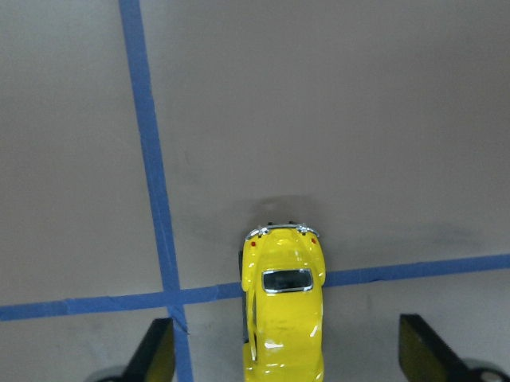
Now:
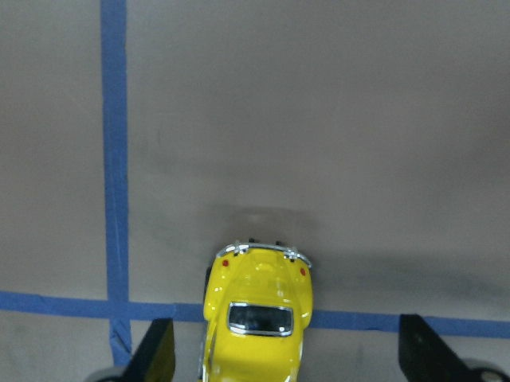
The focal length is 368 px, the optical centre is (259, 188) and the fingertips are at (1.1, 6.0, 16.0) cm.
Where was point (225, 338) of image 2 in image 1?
[263, 299]
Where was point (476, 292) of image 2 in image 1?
[452, 237]
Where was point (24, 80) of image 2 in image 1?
[78, 130]
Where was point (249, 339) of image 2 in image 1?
[281, 296]
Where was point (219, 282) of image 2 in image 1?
[251, 259]
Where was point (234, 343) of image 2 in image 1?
[271, 300]
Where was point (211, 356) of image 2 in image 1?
[255, 316]
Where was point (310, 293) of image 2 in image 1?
[321, 256]
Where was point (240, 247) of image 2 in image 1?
[262, 229]
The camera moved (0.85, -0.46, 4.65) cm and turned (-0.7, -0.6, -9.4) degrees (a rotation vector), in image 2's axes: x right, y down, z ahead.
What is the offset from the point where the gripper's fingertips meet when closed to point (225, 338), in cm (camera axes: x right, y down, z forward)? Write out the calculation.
Same point in image 1: (263, 299)
Lens distortion: small
Without the rotation = (263, 299) rotated by (0.7, 0.6, 9.4) degrees = (249, 294)
Shift in y = 294 - 338 = -44 px
Pixels from centre = 294 - 188 = 106 px
Depth = (focal length * move down - pixels from centre * move ahead) / shift = (368 * (-0.46) - 106 * 4.65) / (-44) = (-169.28 - 492.9) / (-44) = -662.18 / (-44) = 15.0 cm
Right of the camera = (x - centre x) * depth / focal length = (225 - 259) * 15.0 / 368 = -1.4 cm
Down from the camera = (y - centre y) * depth / focal length = (338 - 188) * 15.0 / 368 = 6.1 cm
From the fingertips = (right, down, depth) - fingertips = (-1.4, 6.1, 15.0) - (1.1, 6.0, 16.0) = (-2.5, 0.1, -1.0) cm
Between the fingers? maybe
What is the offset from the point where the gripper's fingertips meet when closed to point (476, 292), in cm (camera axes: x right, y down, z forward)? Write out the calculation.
Same point in image 1: (452, 237)
Lens distortion: small
Without the rotation = (452, 237) rotated by (0.7, 0.6, 9.4) degrees = (446, 264)
Shift in x = 446 - 476 = -30 px
Pixels from centre = 446 - 259 = 187 px
Depth = (focal length * move right - pixels from centre * move ahead) / shift = (368 * 0.85 - 187 * 4.65) / (-30) = (312.8 - 869.55) / (-30) = -556.75 / (-30) = 18.6 cm
Right of the camera = (x - centre x) * depth / focal length = (476 - 259) * 18.6 / 368 = 11.0 cm
Down from the camera = (y - centre y) * depth / focal length = (292 - 188) * 18.6 / 368 = 5.3 cm
From the fingertips = (right, down, depth) - fingertips = (11.0, 5.3, 18.6) - (1.1, 6.0, 16.0) = (9.9, -0.7, 2.6) cm
Between the fingers? no
